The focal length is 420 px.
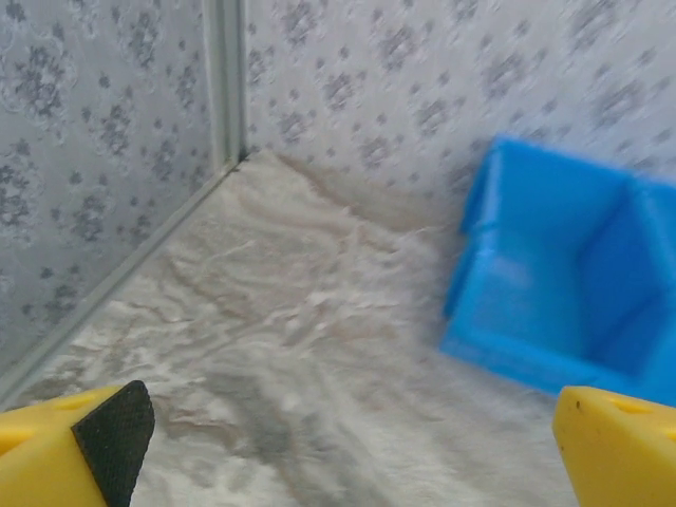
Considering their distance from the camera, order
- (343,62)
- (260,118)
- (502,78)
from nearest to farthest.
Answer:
1. (502,78)
2. (343,62)
3. (260,118)

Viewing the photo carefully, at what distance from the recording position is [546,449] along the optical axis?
12.52 inches

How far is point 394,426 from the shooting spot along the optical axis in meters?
0.315

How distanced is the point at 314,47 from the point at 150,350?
368 mm

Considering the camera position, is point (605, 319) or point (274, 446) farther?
point (605, 319)

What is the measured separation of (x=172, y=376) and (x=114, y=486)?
0.845 ft

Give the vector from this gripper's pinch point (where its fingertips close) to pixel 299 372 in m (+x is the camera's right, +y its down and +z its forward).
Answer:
(-0.037, 0.061, 0.244)

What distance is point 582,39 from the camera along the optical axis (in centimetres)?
39.2

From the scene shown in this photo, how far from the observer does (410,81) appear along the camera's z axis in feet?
1.531

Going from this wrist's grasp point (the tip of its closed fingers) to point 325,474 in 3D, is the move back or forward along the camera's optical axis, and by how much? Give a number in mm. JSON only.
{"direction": "forward", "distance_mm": 191}

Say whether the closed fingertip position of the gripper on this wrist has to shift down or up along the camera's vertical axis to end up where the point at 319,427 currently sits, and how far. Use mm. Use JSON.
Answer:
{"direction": "down", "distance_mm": 93}

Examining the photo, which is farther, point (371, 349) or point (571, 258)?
point (571, 258)

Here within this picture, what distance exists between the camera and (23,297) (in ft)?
1.123

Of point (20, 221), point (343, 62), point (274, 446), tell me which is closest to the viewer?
point (274, 446)

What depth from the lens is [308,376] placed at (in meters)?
0.336

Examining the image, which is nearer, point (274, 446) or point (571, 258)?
point (274, 446)

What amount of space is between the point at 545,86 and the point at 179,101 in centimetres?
39.6

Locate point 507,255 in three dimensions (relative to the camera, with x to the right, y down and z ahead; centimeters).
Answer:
(18.8, 0.1, 47.2)

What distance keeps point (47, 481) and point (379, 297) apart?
1.154 feet

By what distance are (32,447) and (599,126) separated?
51.7cm

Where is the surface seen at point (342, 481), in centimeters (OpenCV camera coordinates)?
(0.0, 15.6, 28.3)

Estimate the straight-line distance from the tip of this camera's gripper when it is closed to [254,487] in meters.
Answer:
0.224

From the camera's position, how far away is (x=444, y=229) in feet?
1.624

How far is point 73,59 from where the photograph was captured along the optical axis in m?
0.318

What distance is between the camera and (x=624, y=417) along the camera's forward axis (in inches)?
2.83

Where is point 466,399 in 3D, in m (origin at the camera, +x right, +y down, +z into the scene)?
(0.101, 0.120, 0.340)

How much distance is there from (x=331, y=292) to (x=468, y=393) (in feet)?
0.500
